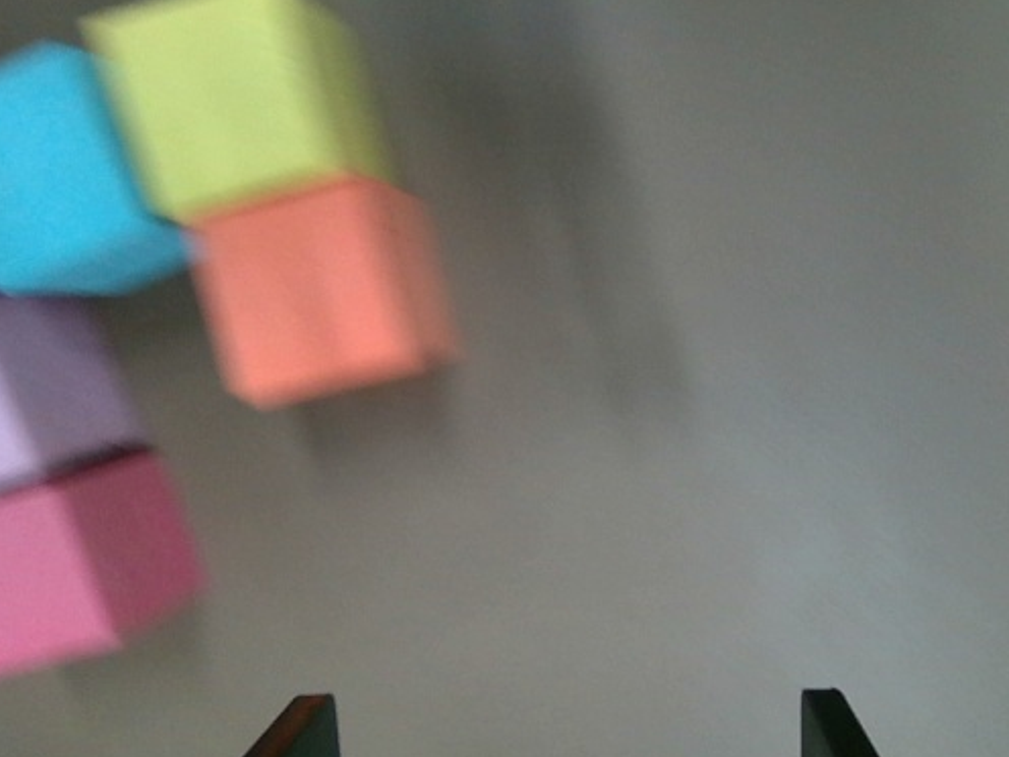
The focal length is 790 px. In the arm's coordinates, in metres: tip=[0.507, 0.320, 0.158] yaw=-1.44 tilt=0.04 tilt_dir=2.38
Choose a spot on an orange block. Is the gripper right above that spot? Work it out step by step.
Orange block: at (322, 289)
Going straight down, the gripper lands at: (605, 504)
Offset right in the image: about -0.090 m
Offset up in the image: about 0.088 m
Image right, in the arm's axes = (cos(yaw), sin(yaw)) = (cos(-1.44), sin(-1.44)) = (0.130, -0.991)
Image up, in the arm's axes = (-sin(yaw), cos(yaw)) = (0.991, 0.130)
Move = offset right * image right + offset up * image up = -0.090 * (0.130, -0.991) + 0.088 * (0.991, 0.130) = (0.076, 0.101) m
Goal = tip + move = (0.507, 0.320) + (0.076, 0.101) = (0.583, 0.421) m
Distance to move = sqrt(0.076^2 + 0.101^2) = 0.126 m
Lined up (within 0.02 m)? 0.126 >= 0.02, so no
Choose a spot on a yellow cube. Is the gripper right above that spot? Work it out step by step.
Yellow cube: at (236, 80)
Going straight down, the gripper lands at: (605, 504)
Offset right in the image: about -0.112 m
Offset up in the image: about 0.153 m
Image right, in the arm's axes = (cos(yaw), sin(yaw)) = (cos(-1.44), sin(-1.44)) = (0.130, -0.991)
Image up, in the arm's axes = (-sin(yaw), cos(yaw)) = (0.991, 0.130)
Move = offset right * image right + offset up * image up = -0.112 * (0.130, -0.991) + 0.153 * (0.991, 0.130) = (0.137, 0.131) m
Goal = tip + move = (0.507, 0.320) + (0.137, 0.131) = (0.644, 0.451) m
Distance to move = sqrt(0.137^2 + 0.131^2) = 0.190 m
Lined up (within 0.02 m)? 0.190 >= 0.02, so no
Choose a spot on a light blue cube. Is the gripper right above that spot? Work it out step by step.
Light blue cube: at (60, 218)
Going straight down, the gripper lands at: (605, 504)
Offset right in the image: about -0.173 m
Offset up in the image: about 0.112 m
Image right, in the arm's axes = (cos(yaw), sin(yaw)) = (cos(-1.44), sin(-1.44)) = (0.130, -0.991)
Image up, in the arm's axes = (-sin(yaw), cos(yaw)) = (0.991, 0.130)
Move = offset right * image right + offset up * image up = -0.173 * (0.130, -0.991) + 0.112 * (0.991, 0.130) = (0.089, 0.186) m
Goal = tip + move = (0.507, 0.320) + (0.089, 0.186) = (0.596, 0.506) m
Distance to move = sqrt(0.089^2 + 0.186^2) = 0.206 m
Lined up (within 0.02 m)? 0.206 >= 0.02, so no
